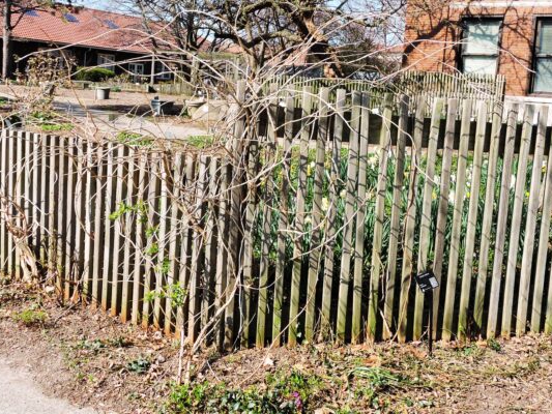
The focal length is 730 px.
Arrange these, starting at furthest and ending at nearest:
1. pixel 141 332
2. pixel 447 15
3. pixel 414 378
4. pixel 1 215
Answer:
1. pixel 447 15
2. pixel 1 215
3. pixel 141 332
4. pixel 414 378

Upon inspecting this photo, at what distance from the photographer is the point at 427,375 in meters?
4.27

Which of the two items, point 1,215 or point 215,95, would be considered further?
point 1,215

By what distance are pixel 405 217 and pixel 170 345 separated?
1.72 meters

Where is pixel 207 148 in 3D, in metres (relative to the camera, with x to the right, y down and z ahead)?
(-0.43, -0.36, 4.56)

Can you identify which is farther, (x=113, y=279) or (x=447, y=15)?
(x=447, y=15)

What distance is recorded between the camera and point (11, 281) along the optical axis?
6.03 meters

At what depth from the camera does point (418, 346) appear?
15.5 ft

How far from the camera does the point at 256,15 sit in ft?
73.2

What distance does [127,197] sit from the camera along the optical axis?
16.0ft

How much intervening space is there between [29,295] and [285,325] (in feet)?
7.13

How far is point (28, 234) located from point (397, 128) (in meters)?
3.06

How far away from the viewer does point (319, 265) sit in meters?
4.70

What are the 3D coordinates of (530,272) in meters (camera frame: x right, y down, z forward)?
(1.73, 0.45, 4.98)

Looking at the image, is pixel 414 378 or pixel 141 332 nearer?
pixel 414 378

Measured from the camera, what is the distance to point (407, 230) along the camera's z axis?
4667 millimetres

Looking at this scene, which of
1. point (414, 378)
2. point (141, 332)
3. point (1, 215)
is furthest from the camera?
point (1, 215)

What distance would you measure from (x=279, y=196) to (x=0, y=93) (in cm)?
2841

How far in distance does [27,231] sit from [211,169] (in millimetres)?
2044

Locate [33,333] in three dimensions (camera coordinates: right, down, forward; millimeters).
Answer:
(-1653, 865, 4979)

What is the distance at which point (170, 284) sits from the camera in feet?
15.7

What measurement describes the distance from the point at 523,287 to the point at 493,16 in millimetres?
17654

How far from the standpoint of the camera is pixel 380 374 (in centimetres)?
413
